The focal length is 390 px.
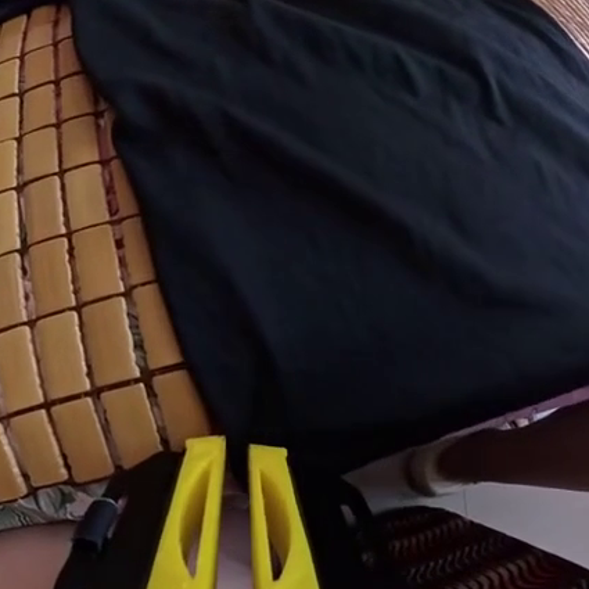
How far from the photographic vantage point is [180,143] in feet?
0.60

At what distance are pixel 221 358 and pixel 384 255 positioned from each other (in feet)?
0.28

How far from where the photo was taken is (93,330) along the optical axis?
0.15m

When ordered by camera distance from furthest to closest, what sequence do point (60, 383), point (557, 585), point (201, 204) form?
point (557, 585)
point (201, 204)
point (60, 383)

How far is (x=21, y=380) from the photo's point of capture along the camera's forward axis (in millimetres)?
139

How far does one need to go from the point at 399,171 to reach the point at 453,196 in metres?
0.03

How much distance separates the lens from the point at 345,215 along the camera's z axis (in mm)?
183

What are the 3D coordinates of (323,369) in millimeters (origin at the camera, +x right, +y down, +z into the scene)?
(12, 30, 159)

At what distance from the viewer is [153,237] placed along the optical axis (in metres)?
0.17

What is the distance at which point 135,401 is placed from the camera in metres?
0.15

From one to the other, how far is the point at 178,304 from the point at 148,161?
0.07m

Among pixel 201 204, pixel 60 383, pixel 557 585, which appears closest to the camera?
pixel 60 383

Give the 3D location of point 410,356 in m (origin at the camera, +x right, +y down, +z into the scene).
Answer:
(0.052, 0.025, 0.169)

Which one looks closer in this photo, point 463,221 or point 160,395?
point 160,395

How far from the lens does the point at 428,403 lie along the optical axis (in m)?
0.17

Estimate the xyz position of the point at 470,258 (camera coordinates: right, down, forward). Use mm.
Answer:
(86, -22, 188)

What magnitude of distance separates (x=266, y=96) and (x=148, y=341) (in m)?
0.14

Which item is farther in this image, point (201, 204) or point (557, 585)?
point (557, 585)

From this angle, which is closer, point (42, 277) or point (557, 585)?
point (42, 277)

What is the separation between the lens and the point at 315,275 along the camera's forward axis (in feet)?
0.56

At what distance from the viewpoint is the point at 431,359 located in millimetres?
171

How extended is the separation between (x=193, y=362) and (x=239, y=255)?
4.9cm

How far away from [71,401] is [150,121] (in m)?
0.14
